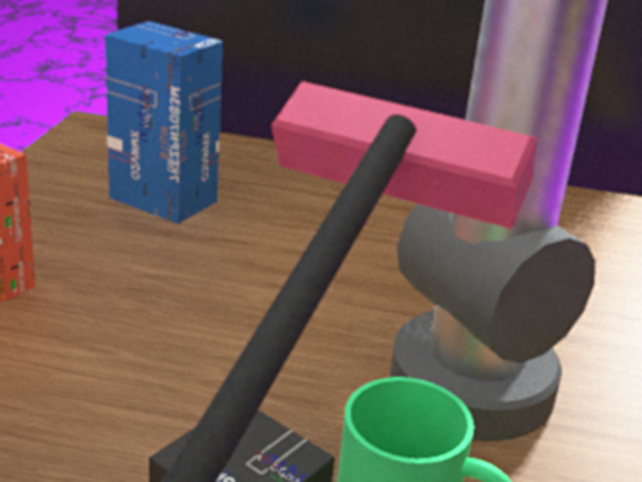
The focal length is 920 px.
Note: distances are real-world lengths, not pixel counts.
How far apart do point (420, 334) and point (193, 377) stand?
171mm

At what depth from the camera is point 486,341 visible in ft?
1.981

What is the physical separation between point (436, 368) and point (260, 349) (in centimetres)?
41.9

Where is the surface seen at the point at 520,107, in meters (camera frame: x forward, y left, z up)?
(0.550, -0.121, 0.081)

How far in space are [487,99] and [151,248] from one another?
0.392 m

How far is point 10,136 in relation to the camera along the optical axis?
100.19 inches

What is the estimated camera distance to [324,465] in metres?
0.571

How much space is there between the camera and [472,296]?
59.7 cm

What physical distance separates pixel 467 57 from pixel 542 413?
615 mm

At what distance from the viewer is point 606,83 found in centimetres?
113.0

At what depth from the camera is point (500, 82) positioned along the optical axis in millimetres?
551

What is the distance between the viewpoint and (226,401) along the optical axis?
0.798 feet

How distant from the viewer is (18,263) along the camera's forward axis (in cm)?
74.6

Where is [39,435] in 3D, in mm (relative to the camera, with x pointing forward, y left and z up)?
(619, 185, -128)

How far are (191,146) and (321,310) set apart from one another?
210mm

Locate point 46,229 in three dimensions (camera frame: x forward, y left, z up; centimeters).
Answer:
(85.8, 25.4, 1.1)

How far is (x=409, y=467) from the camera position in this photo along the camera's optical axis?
48.7 cm
